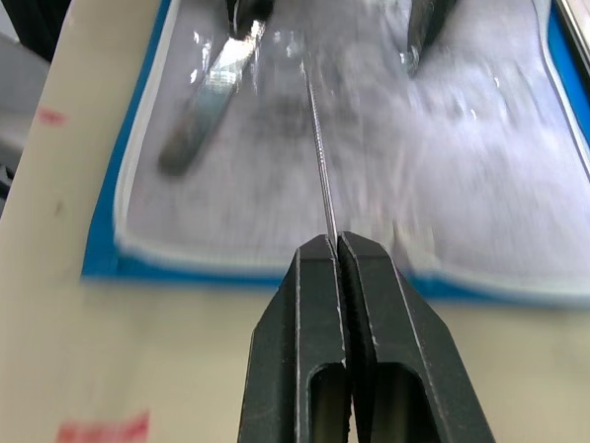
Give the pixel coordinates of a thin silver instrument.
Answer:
[320,155]

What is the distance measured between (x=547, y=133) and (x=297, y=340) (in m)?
0.151

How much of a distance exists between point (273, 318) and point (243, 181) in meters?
0.076

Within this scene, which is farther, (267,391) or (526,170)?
(526,170)

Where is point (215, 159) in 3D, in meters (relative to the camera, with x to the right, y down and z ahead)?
(-0.028, -0.022, 0.139)

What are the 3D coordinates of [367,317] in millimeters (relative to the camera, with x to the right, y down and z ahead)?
(12, 16, 63)

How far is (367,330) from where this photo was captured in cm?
6.2

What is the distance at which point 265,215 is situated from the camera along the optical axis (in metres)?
0.130

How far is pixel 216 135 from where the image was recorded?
142mm

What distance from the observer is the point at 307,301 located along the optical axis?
0.216 ft

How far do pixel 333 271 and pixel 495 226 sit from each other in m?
0.094

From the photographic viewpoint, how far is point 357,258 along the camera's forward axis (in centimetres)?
7.5

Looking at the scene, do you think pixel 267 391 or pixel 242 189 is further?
pixel 242 189

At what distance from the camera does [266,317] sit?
0.223 feet

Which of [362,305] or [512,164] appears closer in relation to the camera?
[362,305]

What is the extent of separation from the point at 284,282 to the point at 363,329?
0.018 meters

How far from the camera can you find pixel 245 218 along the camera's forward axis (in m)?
0.130

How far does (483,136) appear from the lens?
0.152m
